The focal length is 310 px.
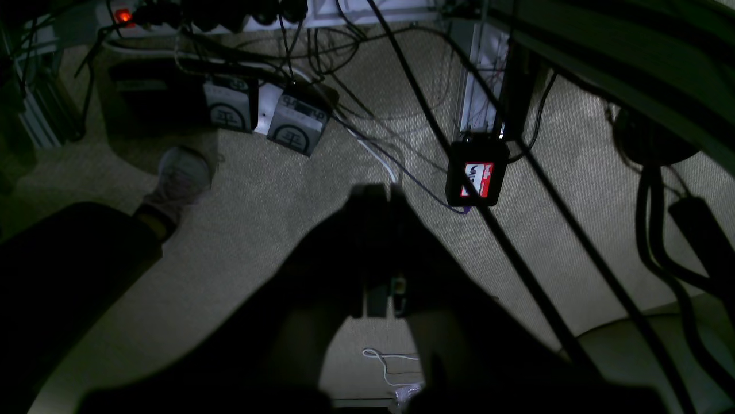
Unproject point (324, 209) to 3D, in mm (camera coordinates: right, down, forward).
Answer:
(-98, 5, 723)

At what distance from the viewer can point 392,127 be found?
0.61 metres

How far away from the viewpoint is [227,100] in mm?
562

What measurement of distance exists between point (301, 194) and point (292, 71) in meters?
0.26

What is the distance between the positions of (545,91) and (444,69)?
20.7 centimetres

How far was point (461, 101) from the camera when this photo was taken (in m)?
0.56

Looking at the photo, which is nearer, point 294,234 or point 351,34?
point 351,34

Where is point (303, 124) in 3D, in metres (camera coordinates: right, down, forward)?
(-0.117, -0.151, 0.578)

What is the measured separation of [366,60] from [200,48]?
27.1cm

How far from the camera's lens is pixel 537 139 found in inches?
25.25

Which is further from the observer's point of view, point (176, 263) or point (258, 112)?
point (176, 263)

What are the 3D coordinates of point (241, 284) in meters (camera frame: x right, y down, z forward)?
(-0.362, 0.222, 0.898)

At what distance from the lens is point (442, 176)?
67.3 cm

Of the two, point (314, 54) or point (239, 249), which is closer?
point (314, 54)

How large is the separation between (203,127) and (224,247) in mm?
331

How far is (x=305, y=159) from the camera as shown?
0.65 metres

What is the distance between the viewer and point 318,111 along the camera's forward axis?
0.56m

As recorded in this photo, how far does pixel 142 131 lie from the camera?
63.2 cm

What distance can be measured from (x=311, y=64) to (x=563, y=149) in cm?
53.6

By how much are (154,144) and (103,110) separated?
0.10m

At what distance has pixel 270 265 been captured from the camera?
84.5cm
